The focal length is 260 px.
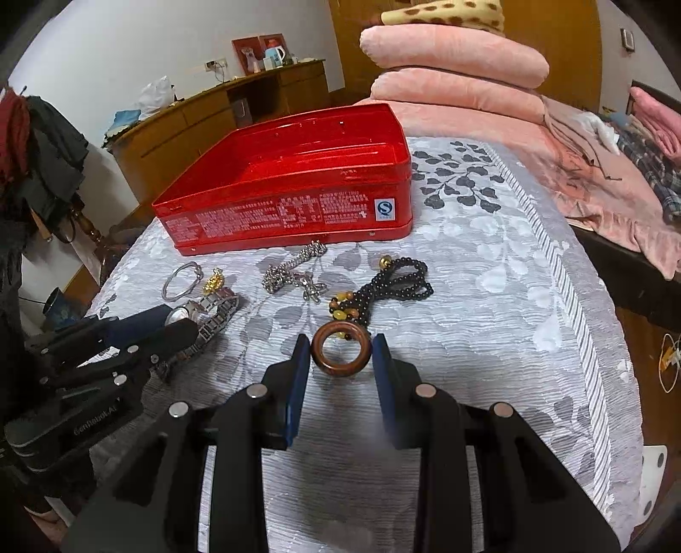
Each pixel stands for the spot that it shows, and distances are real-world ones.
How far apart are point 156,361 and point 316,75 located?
9.427 feet

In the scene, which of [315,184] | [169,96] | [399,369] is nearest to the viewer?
[399,369]

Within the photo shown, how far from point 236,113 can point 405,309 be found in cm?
201.0

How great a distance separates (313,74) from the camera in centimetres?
200.8

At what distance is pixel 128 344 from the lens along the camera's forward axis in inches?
4.09

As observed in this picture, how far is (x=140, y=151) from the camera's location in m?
1.01

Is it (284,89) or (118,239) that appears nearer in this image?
(118,239)

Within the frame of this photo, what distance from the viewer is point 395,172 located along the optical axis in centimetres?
16.7

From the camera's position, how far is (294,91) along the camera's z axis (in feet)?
6.23

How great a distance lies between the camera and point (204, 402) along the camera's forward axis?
0.14 m

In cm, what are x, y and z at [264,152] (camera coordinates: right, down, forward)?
(-12.5, -20.6, 37.6)

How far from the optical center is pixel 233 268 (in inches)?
8.68

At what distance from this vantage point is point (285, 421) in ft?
0.21

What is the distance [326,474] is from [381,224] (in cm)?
17.6

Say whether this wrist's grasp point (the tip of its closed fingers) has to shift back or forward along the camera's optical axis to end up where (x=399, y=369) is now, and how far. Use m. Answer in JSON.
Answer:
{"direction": "back", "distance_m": 0.041}

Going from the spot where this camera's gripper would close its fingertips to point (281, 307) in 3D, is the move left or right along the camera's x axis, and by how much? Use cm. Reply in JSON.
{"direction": "left", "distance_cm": 4.4}

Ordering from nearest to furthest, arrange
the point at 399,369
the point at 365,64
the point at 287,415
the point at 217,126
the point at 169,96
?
the point at 287,415 → the point at 399,369 → the point at 169,96 → the point at 217,126 → the point at 365,64

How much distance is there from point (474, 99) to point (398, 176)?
0.79 metres

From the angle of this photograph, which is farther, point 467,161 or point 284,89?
point 284,89

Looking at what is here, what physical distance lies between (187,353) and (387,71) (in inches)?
40.29

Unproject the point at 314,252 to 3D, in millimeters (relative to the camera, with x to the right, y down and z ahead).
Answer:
(-22, -21, 212)

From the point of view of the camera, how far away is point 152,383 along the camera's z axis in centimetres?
15.1

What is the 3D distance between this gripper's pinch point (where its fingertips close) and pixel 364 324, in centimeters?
3.5

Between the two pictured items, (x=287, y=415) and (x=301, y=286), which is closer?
(x=287, y=415)

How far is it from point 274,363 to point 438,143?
0.37 m

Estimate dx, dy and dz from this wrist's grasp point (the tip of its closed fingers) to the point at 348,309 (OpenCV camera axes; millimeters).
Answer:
(3, -18, 26)

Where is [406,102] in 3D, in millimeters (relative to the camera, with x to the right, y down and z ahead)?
(227, -620, 746)
